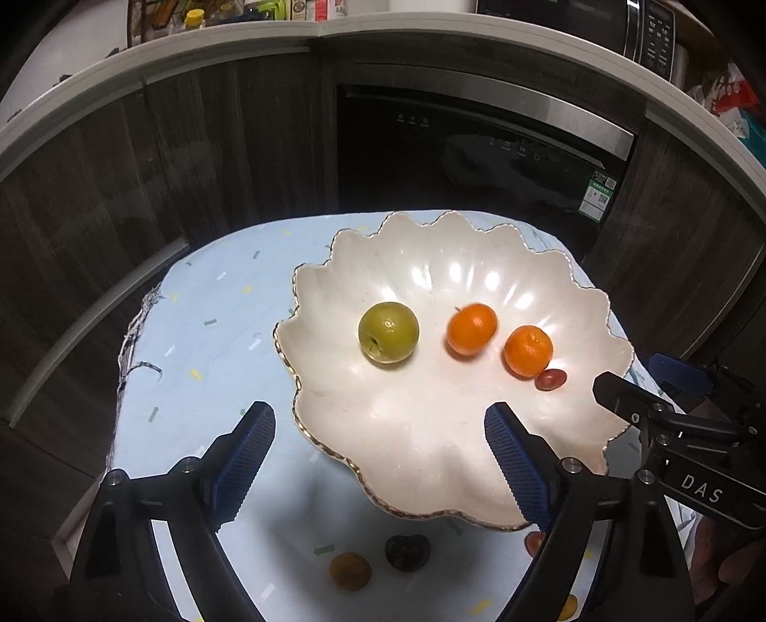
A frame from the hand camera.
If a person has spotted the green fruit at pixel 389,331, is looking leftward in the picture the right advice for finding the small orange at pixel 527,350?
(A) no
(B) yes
A
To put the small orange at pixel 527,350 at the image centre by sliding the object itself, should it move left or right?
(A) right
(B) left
B
